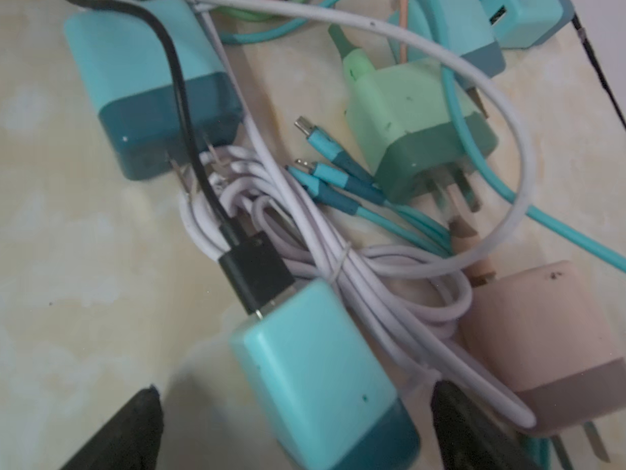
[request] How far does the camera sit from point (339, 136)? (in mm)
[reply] approx. 147 mm
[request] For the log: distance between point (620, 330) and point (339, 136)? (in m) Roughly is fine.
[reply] approx. 0.17 m
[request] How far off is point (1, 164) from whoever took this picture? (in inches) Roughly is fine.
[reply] approx. 4 in
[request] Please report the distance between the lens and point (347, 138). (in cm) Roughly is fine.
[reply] approx. 15 cm
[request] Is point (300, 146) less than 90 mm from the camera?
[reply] no
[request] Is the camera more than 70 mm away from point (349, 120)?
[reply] yes
